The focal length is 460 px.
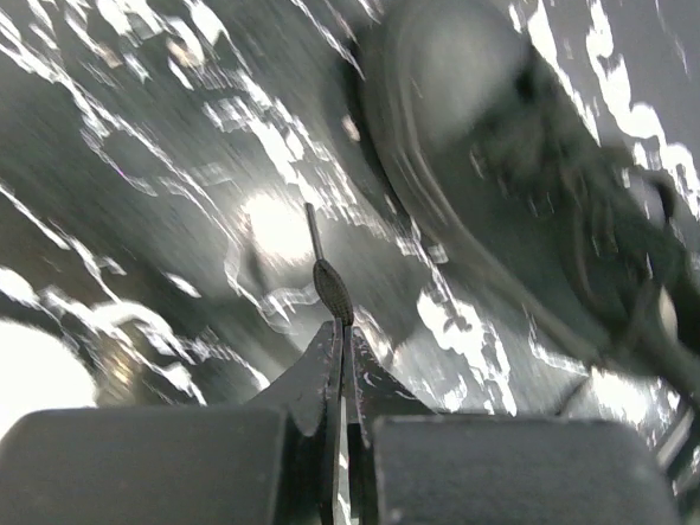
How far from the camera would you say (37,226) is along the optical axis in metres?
0.174

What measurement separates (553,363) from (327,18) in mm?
221

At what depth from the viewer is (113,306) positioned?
0.185 m

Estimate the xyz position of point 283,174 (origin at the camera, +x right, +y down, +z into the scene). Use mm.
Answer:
(-29, -39, 205)

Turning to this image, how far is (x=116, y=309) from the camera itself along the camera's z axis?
18.6 cm

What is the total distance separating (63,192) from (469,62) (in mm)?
166

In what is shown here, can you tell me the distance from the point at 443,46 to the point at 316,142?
6.6 cm

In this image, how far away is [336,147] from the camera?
212 millimetres

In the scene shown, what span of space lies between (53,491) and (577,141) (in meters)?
0.212

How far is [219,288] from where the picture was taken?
0.654 feet

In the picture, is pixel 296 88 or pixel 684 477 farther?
pixel 684 477

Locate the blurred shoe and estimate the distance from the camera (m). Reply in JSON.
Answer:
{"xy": [505, 153], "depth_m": 0.190}

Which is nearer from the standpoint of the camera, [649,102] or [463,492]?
[463,492]

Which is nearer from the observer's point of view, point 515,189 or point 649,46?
point 515,189

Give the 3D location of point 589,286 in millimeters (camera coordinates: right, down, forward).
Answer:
(111, 11, 212)

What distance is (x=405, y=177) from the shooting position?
203 millimetres

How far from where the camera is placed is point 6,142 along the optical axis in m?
0.169

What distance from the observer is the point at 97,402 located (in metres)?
0.186
